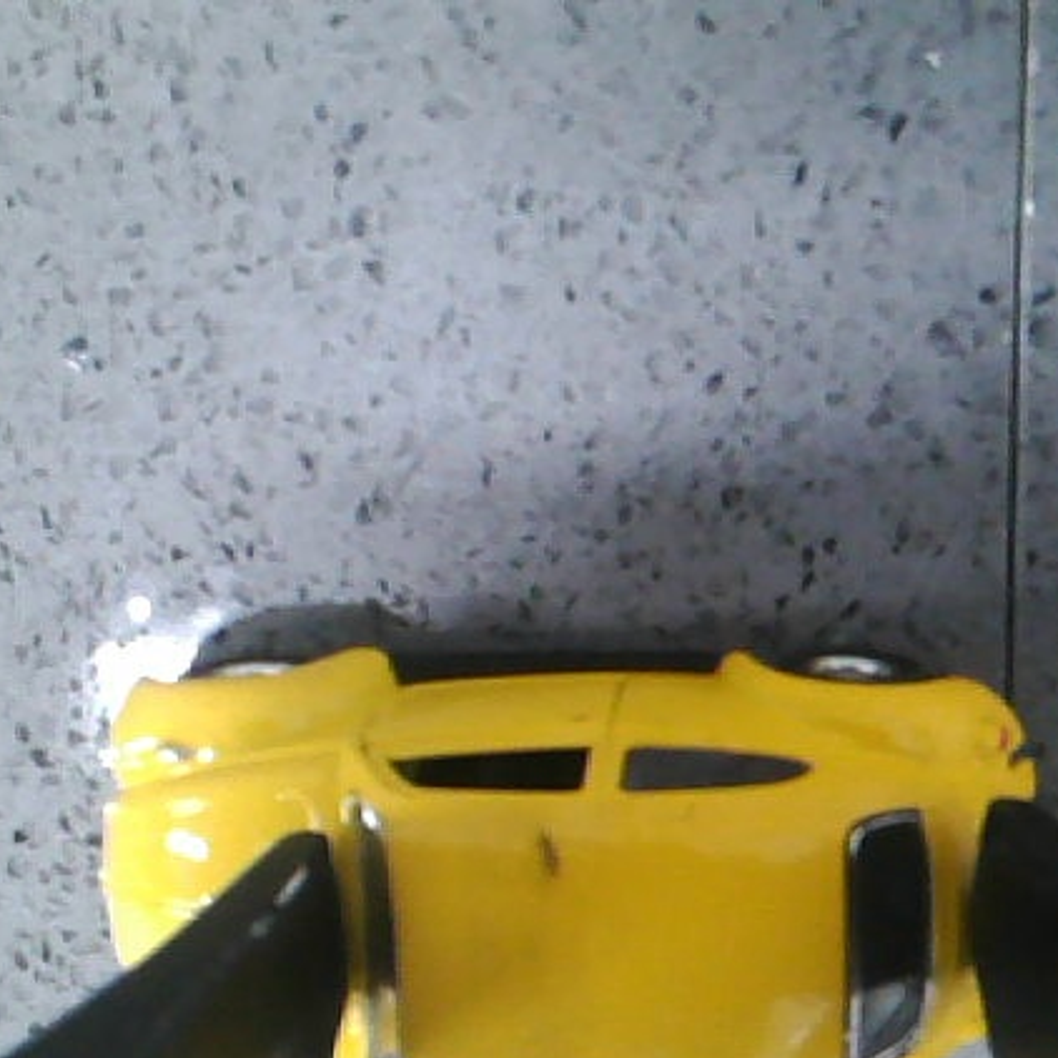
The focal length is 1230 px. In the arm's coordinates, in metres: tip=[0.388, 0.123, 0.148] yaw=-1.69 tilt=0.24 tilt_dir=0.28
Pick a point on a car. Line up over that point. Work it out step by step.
Car: pixel (658, 888)
Where the gripper would land: (678, 911)
Offset right in the picture ≈ -0.001 m
Offset up in the picture ≈ 0.004 m
Picture right, in the arm's axes = (cos(yaw), sin(yaw)) = (cos(-1.69), sin(-1.69)) = (-0.119, -0.993)
Picture up, in the arm's axes = (-sin(yaw), cos(yaw)) = (0.993, -0.119)
Move = offset right × picture right + offset up × picture up = -0.001 × (-0.119, -0.993) + 0.004 × (0.993, -0.119) = (0.004, 0.001) m
Goal = tip + move = (0.388, 0.123) + (0.004, 0.001) = (0.392, 0.124) m
Length of the move = √(0.004² + 0.001²) = 0.004 m
Lined up before moving (within 0.02 m)? 0.004 < 0.02, so yes
